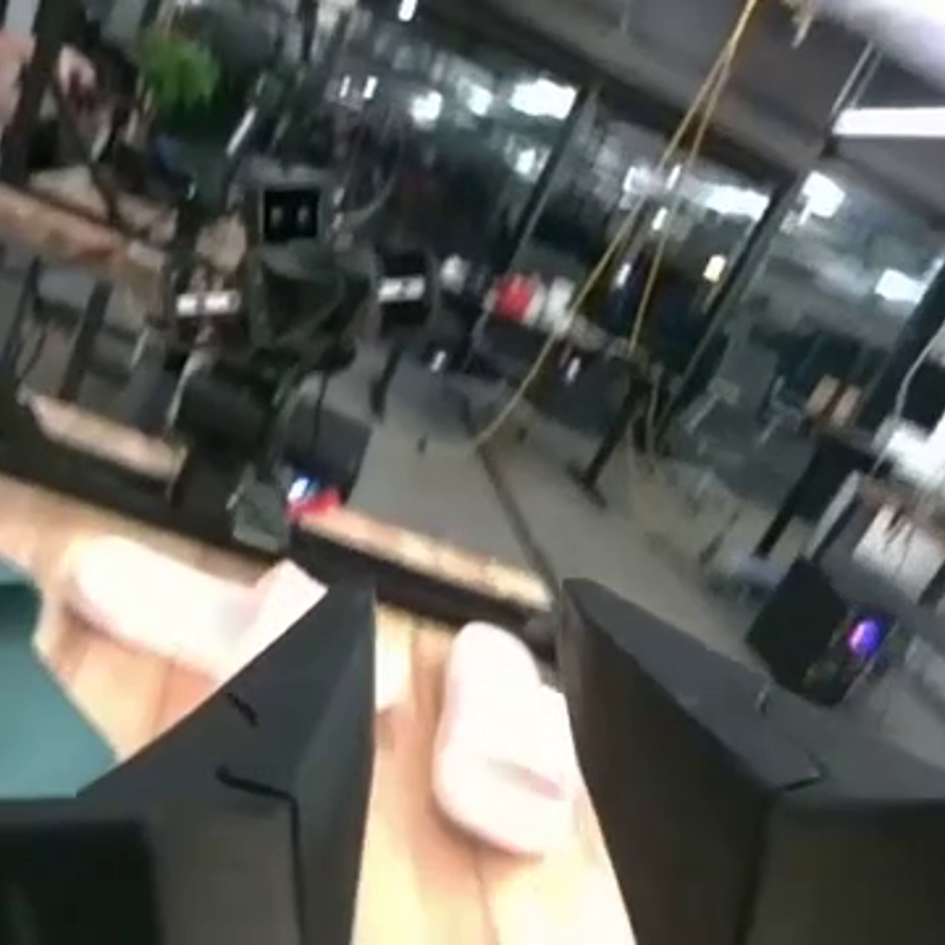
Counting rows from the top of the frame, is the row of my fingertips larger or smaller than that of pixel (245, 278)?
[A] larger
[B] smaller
A

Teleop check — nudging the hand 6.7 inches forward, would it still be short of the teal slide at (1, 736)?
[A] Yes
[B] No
A

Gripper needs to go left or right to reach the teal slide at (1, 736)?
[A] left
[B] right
A

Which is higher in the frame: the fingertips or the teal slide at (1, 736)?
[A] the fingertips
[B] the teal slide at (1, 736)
A

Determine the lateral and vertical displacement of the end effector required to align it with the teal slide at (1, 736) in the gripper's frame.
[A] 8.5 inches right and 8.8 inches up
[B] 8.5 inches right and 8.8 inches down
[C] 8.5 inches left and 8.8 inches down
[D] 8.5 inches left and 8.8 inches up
C

